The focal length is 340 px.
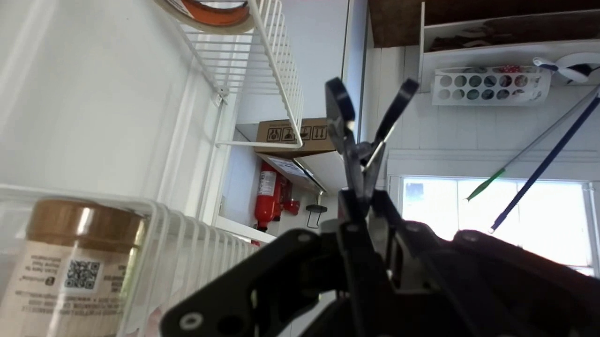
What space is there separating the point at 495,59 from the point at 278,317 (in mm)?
1647

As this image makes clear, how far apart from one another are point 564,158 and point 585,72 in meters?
0.358

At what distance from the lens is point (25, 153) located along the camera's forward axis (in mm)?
206

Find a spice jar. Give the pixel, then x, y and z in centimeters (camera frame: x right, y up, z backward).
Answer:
(80, 271), at (-8.4, -3.8, -13.0)

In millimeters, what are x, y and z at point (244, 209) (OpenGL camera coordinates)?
(-207, -138, -1223)

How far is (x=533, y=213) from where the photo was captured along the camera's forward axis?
148.3 cm

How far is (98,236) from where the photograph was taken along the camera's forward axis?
137 mm

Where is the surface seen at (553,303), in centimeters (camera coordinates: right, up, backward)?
(7.0, -3.7, -9.7)

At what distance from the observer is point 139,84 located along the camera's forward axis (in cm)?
30.1

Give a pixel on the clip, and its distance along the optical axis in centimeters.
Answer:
(358,150), 16.1 centimeters

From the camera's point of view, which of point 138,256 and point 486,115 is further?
point 486,115

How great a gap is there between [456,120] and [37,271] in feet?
5.646

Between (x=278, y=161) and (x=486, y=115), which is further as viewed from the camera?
(x=486, y=115)

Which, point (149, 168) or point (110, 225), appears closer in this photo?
point (110, 225)

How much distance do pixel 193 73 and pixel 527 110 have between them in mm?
1615

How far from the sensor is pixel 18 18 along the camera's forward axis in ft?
0.648

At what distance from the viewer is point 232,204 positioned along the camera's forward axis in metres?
1.140

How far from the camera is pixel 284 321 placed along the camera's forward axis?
11.1cm

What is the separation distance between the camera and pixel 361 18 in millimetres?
1464
